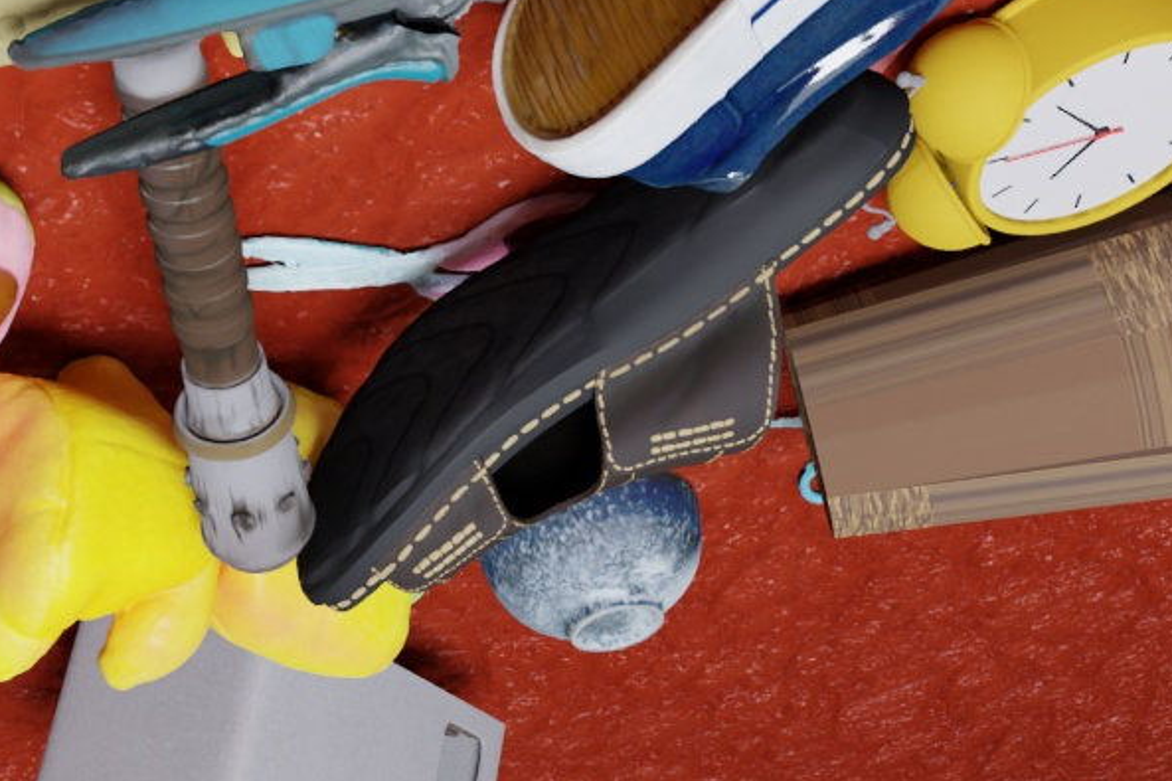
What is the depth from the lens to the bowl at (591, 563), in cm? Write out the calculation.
Edges: (497, 598), (699, 508)
Physical size across the line of sight ~ 11.0 cm
Apparent size = sqrt((699 - 497)**2 + (598 - 508)**2) = 221 px
Focal length ~ 1810 px
Depth = focal length * physical size / apparent size = 1810 * 11.0 / 221 = 90.1 cm
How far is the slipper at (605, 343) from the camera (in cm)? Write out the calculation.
Edges: (311, 600), (904, 99)
Physical size across the line of sight ~ 26.9 cm
Apparent size = sqrt((904 - 311)**2 + (600 - 99)**2) = 776 px
Depth = focal length * physical size / apparent size = 1810 * 26.9 / 776 = 62.7 cm
